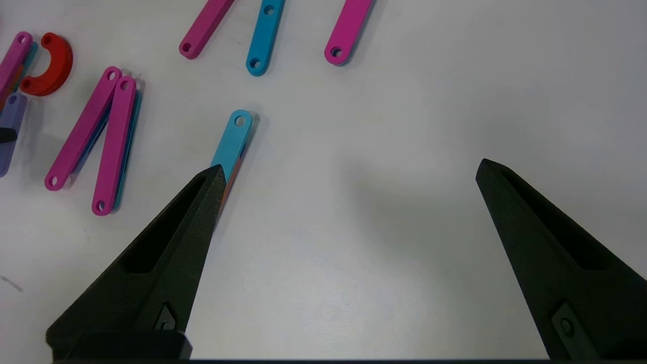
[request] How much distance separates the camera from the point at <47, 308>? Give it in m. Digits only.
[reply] 0.297
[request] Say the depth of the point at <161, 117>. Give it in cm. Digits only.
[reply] 30.2
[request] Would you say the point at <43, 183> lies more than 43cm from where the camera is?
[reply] no
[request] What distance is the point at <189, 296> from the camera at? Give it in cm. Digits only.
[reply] 9.2
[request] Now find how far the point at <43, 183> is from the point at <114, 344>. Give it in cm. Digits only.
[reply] 35.1
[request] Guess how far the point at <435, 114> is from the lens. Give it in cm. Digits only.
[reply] 25.0
